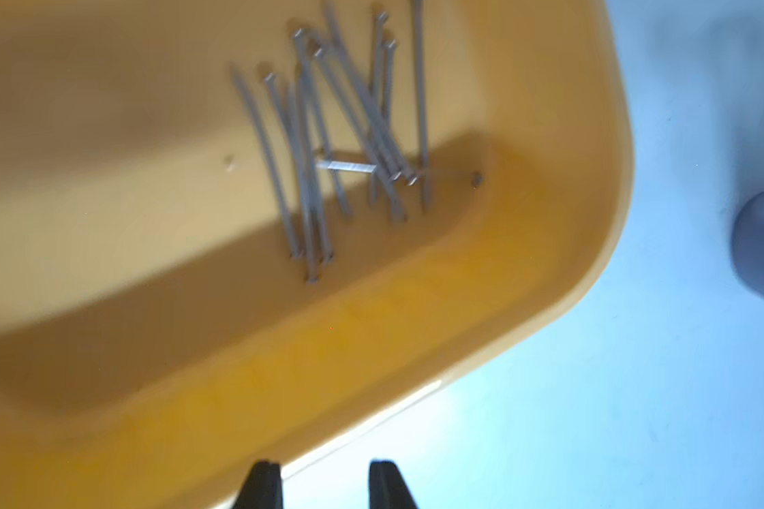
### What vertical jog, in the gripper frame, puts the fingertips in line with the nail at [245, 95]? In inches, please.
up by 1.9

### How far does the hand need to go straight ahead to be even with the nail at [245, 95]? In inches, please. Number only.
4.5

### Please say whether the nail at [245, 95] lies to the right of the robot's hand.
no

